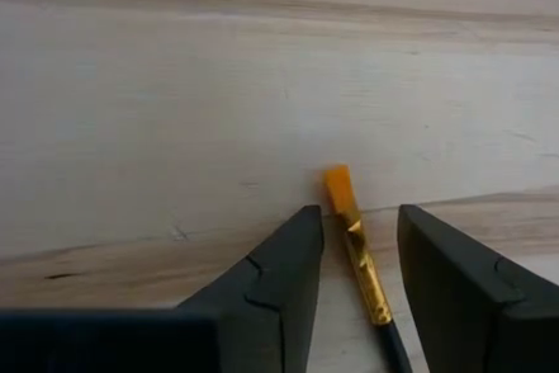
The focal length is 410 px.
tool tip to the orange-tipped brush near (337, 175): 1.6 centimetres.
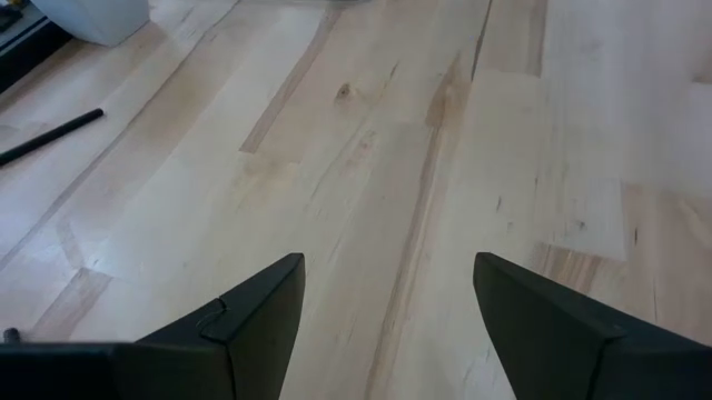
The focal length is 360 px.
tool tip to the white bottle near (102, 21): 33.2 centimetres.
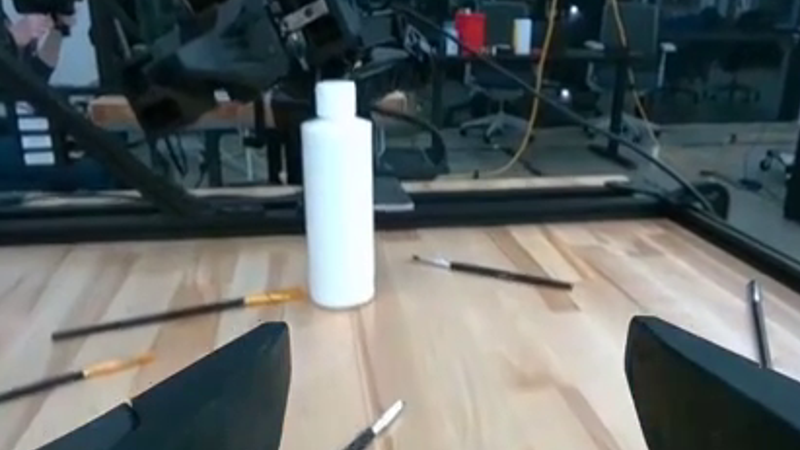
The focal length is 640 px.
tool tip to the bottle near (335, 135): 33.9 centimetres.
